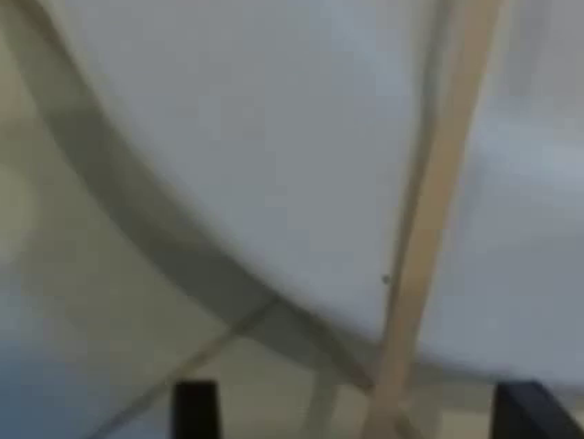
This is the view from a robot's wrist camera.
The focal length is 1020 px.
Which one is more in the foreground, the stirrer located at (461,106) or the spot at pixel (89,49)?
the spot at pixel (89,49)
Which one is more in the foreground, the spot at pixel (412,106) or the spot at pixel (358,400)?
the spot at pixel (412,106)
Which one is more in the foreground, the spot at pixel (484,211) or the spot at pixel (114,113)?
the spot at pixel (114,113)
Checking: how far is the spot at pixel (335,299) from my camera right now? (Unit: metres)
approximately 0.166 m
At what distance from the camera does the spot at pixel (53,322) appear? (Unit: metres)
approximately 0.185 m
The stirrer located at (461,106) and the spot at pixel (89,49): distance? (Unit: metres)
approximately 0.061 m
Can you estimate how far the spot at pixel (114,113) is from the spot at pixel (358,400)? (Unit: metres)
approximately 0.084 m
